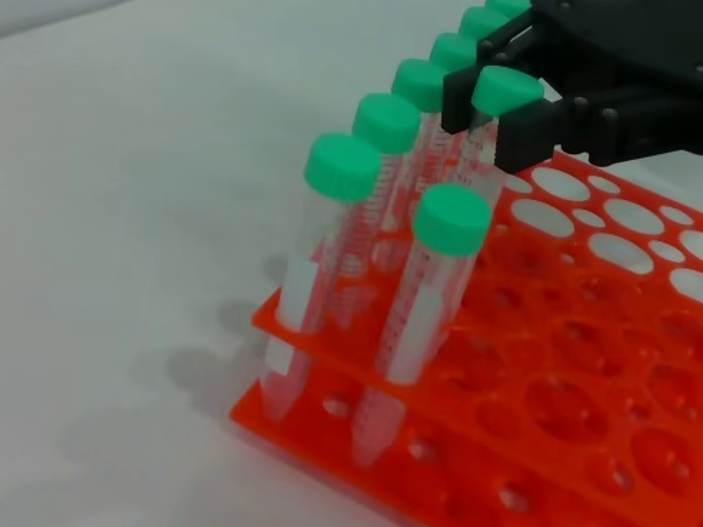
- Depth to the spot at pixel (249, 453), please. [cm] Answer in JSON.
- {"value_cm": 30.9}
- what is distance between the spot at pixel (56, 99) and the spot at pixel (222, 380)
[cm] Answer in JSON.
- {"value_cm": 19.9}
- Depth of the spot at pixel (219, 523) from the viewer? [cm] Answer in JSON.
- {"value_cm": 28.5}
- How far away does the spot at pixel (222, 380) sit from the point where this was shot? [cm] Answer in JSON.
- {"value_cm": 33.1}
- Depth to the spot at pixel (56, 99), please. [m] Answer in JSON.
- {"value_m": 0.447}
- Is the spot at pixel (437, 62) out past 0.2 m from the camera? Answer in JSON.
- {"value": true}
